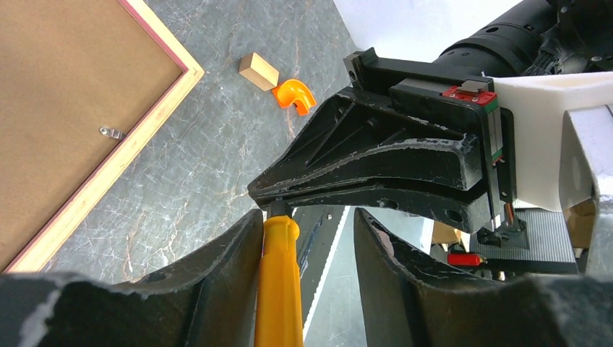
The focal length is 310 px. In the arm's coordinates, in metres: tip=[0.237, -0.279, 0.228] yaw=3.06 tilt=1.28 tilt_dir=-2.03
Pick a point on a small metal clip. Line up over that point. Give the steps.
Small metal clip: at (111, 133)
Going straight down, the gripper lands at: (307, 213)
Error right in the picture ≈ -0.024 m
Error up in the picture ≈ 0.082 m
Picture right, in the arm's axes = (cos(yaw), sin(yaw)) = (cos(3.06), sin(3.06)) = (-0.997, 0.082)
Picture up, in the arm's axes = (-sin(yaw), cos(yaw)) = (-0.082, -0.997)
Move = error right * picture right + error up * picture up = -0.024 * (-0.997, 0.082) + 0.082 * (-0.082, -0.997) = (0.017, -0.084) m
New position = tip + move = (0.237, -0.279) + (0.017, -0.084) = (0.254, -0.363) m
Length of the move = sqrt(0.017^2 + (-0.084)^2) = 0.086 m
Lined up before moving (within 0.02 m)? 0.086 >= 0.02, so no
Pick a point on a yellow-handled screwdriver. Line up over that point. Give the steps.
Yellow-handled screwdriver: at (280, 303)
Going straight down, the gripper lands at: (307, 213)
Error right in the picture ≈ -0.035 m
Error up in the picture ≈ -0.034 m
Picture right, in the arm's axes = (cos(yaw), sin(yaw)) = (cos(3.06), sin(3.06)) = (-0.997, 0.082)
Picture up, in the arm's axes = (-sin(yaw), cos(yaw)) = (-0.082, -0.997)
Move = error right * picture right + error up * picture up = -0.035 * (-0.997, 0.082) + (-0.034) * (-0.082, -0.997) = (0.038, 0.031) m
New position = tip + move = (0.237, -0.279) + (0.038, 0.031) = (0.275, -0.248) m
Length of the move = sqrt(0.038^2 + 0.031^2) = 0.049 m
Lined up before moving (within 0.02 m)? 0.049 >= 0.02, so no
